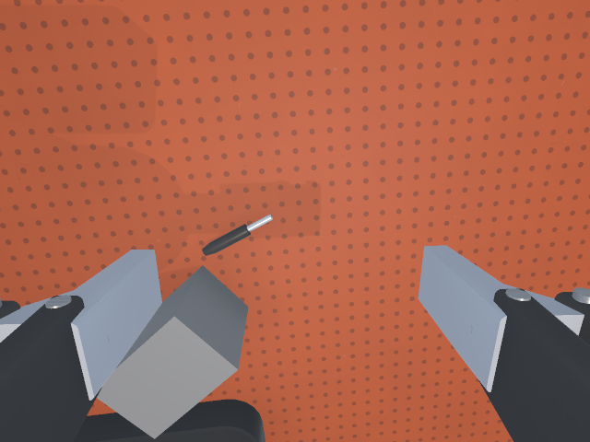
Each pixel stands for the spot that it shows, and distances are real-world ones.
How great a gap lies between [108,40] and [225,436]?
28.7cm

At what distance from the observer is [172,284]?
223mm

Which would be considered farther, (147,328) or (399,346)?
(399,346)

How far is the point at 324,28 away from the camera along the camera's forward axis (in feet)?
0.611

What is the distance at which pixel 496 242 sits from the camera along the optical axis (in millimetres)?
228

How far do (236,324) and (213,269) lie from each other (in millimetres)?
42

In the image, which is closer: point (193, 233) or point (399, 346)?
point (193, 233)

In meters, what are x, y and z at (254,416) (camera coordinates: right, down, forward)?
(-0.031, 0.150, 0.248)

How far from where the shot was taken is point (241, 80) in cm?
19.1

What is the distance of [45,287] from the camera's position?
21.9 centimetres

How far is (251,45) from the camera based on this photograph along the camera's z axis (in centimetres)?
18.7

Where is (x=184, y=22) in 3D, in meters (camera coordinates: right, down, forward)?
(-0.062, -0.111, 0.182)

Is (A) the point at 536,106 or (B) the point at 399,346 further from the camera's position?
(B) the point at 399,346

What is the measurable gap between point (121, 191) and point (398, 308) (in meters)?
0.206

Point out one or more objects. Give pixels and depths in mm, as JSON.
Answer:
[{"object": "plug", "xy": [233, 237], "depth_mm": 208}, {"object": "block", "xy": [179, 354], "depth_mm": 166}]

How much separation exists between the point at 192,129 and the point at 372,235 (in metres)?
0.135

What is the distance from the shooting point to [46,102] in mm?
189

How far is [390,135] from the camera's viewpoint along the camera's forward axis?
204 mm
